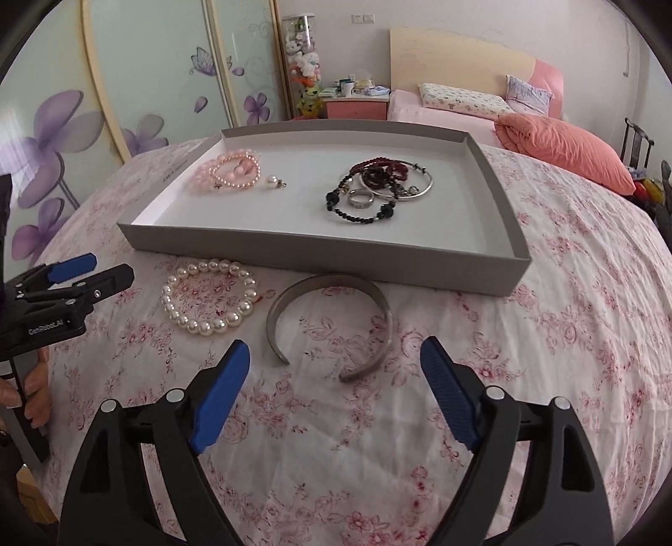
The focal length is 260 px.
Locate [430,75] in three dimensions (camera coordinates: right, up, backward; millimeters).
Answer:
(720, 1492, -1439)

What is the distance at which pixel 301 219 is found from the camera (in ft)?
0.656

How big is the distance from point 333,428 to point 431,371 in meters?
0.052

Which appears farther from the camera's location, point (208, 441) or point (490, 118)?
point (490, 118)

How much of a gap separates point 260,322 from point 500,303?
0.487 ft

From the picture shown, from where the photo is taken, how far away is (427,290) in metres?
0.149

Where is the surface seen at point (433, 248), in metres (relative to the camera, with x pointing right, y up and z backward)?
(0.049, 0.012, -0.124)

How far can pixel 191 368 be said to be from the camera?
127 millimetres

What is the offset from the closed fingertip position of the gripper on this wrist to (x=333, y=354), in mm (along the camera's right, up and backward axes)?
(-2, -6, -1)

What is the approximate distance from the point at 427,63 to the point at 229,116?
1.465 metres

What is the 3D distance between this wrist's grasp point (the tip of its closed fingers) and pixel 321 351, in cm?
1.0

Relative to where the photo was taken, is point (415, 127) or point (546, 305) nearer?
point (546, 305)

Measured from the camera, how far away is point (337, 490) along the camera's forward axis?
85 millimetres

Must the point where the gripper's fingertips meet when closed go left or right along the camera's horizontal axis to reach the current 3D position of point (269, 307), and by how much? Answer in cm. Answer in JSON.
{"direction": "left", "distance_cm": 4.1}

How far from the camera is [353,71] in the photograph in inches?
63.57

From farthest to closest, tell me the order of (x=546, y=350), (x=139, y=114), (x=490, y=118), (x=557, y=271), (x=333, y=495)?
(x=490, y=118) > (x=139, y=114) > (x=557, y=271) > (x=546, y=350) > (x=333, y=495)

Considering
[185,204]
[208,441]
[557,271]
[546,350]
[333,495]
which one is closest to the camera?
[208,441]

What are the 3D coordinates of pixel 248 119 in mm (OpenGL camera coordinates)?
(-577, 1020, -1435)

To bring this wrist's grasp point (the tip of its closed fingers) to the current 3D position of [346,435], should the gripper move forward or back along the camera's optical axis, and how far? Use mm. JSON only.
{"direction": "back", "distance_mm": 26}

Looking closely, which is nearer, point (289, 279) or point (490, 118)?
point (289, 279)

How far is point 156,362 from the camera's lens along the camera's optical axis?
0.424 feet

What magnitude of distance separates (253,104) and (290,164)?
1.656 m

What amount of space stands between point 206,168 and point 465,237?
0.955 feet

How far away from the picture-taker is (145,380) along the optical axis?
12.1 cm

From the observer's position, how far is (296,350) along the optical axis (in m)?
0.133

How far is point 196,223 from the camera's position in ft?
0.702

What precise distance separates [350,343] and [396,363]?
27 millimetres
